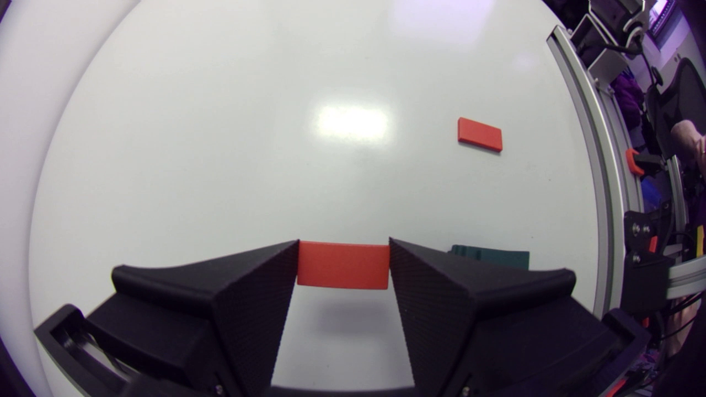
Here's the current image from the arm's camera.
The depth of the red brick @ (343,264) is 0.14 m.
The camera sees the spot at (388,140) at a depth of 0.19 m.
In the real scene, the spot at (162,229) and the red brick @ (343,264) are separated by 0.16 m, point to point.
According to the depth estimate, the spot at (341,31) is 0.23 m from the camera.
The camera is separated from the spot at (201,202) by 0.18 m.
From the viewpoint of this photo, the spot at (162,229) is 0.17 m away.
